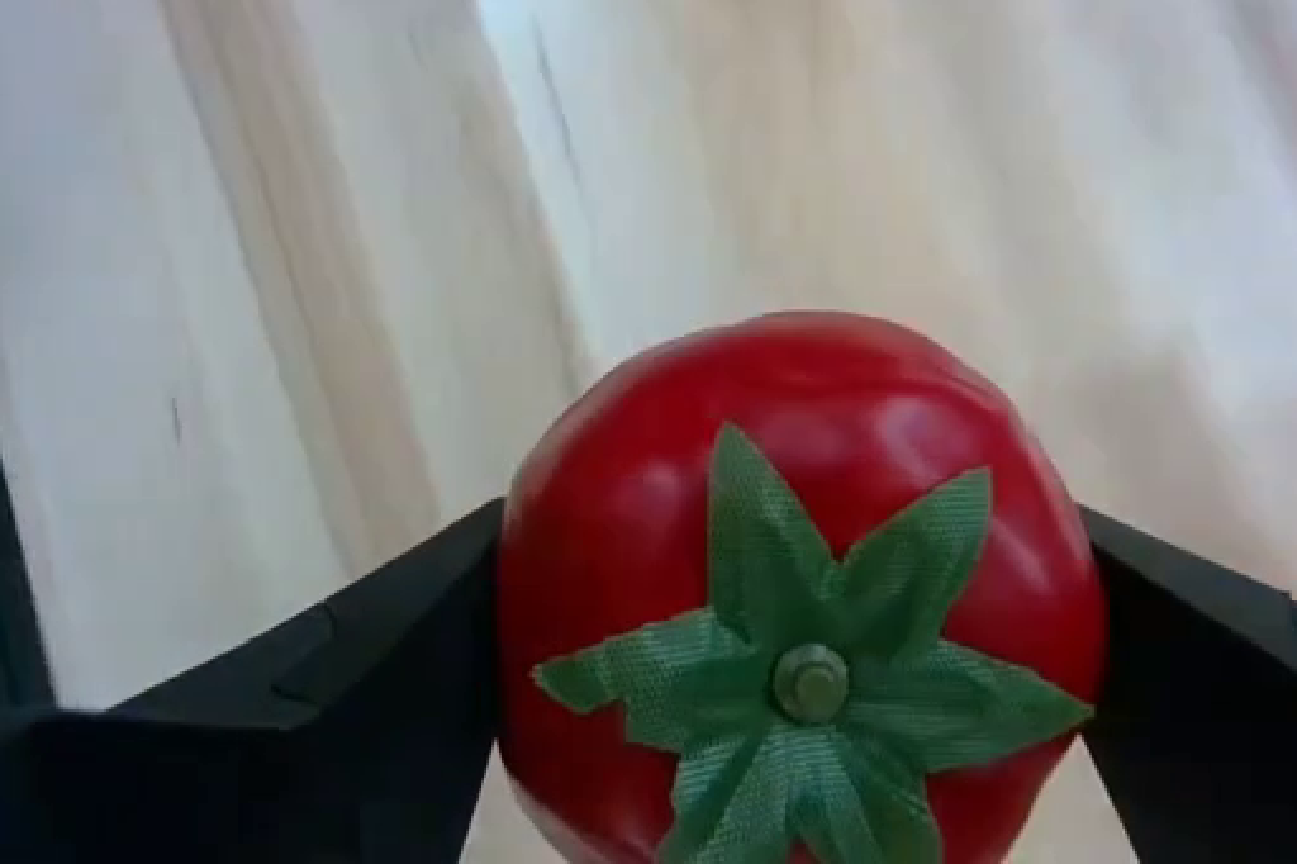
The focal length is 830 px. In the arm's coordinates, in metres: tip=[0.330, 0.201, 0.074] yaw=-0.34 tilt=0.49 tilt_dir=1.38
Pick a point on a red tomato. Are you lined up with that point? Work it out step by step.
Red tomato: at (799, 561)
Where the gripper would land: (801, 543)
Gap right in the image ≈ -0.001 m
Gap up in the image ≈ 0.001 m
Image right, in the arm's axes = (cos(yaw), sin(yaw)) = (cos(-0.34), sin(-0.34)) = (0.943, -0.333)
Image up, in the arm's axes = (-sin(yaw), cos(yaw)) = (0.333, 0.943)
Move = gap right · image right + gap up · image up = -0.001 · (0.943, -0.333) + 0.001 · (0.333, 0.943) = (-0.001, 0.001) m
Goal = tip + move = (0.330, 0.201) + (-0.001, 0.001) = (0.329, 0.202) m
Length of the move = √((-0.001)² + 0.001²) = 0.001 m
Lined up (within 0.02 m)? 0.001 < 0.02, so yes
